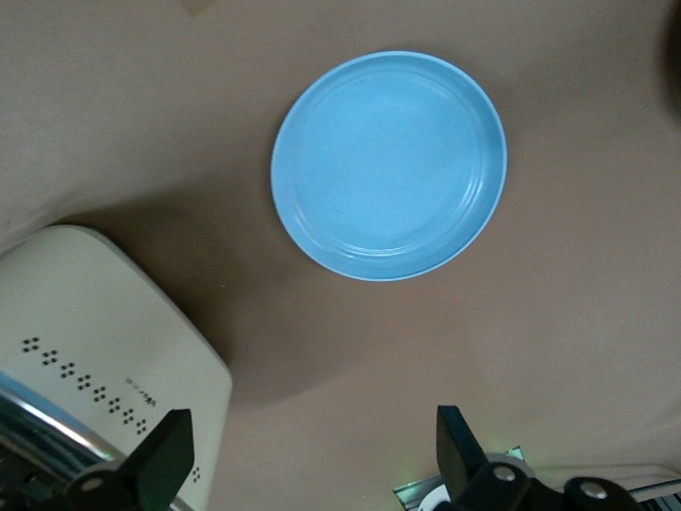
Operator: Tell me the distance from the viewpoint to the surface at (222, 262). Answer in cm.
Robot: 39.9
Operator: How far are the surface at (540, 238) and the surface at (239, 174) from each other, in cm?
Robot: 30.0
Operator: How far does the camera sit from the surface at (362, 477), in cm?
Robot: 58.4
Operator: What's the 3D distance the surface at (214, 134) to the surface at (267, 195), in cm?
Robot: 6.7
